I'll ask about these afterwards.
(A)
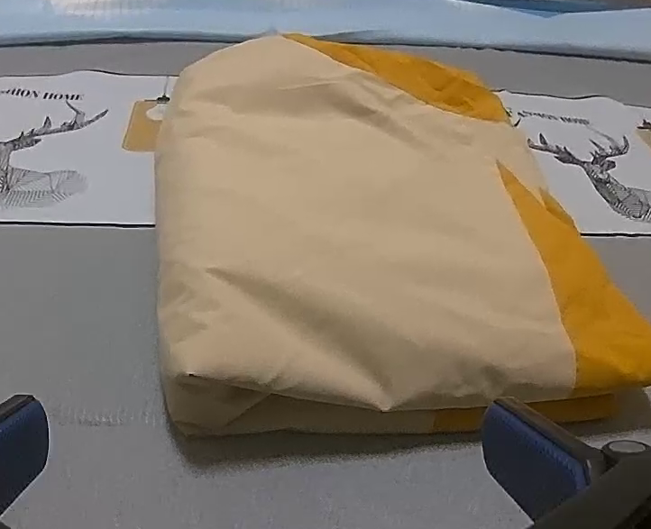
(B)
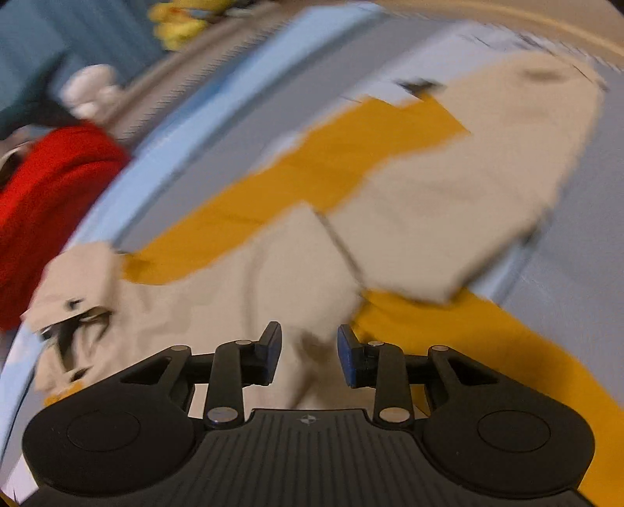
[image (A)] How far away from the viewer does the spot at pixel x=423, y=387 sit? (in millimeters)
around 345 mm
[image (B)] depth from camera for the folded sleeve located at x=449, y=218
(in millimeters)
around 214 mm
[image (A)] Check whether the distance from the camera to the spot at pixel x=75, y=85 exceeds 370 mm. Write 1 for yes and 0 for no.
1
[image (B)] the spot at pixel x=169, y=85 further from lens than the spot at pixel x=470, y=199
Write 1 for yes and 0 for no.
1
